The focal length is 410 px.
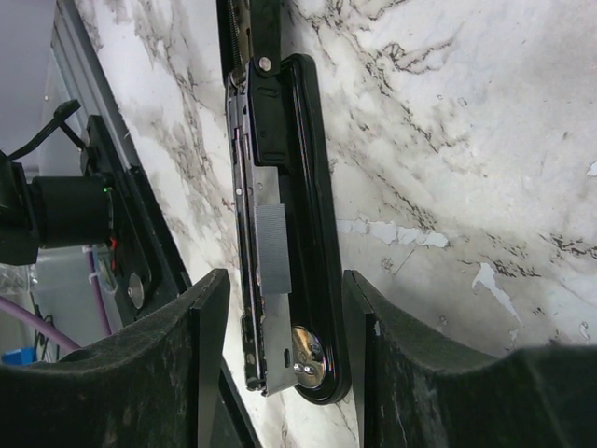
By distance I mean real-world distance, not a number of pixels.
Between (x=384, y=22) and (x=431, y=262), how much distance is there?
90 mm

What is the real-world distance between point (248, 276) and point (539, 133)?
111mm

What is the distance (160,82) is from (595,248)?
28.4 cm

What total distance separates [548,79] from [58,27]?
566 millimetres

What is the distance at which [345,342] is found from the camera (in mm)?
171

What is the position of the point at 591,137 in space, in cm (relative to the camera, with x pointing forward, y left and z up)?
(10.5, -7.7, 2.3)

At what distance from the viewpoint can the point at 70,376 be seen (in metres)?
0.047

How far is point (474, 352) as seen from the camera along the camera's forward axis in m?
0.074

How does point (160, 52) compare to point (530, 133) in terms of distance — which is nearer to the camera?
point (530, 133)

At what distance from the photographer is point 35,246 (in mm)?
317

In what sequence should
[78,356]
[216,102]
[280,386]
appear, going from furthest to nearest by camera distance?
[216,102] > [280,386] > [78,356]

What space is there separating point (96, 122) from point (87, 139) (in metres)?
0.030

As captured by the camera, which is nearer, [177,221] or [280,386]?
[280,386]

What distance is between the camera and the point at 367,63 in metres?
0.157

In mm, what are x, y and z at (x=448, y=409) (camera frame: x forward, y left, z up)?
(50, -19, -23)

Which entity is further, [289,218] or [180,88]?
[180,88]

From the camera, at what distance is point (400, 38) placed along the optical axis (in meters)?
0.146

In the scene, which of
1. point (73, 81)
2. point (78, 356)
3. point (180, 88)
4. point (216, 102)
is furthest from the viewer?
point (73, 81)

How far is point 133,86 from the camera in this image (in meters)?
0.335

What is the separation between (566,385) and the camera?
31 millimetres

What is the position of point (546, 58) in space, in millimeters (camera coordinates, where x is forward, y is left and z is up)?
(112, -69, 46)

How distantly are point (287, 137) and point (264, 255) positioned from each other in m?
0.052

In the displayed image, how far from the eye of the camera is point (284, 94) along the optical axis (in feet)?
0.573
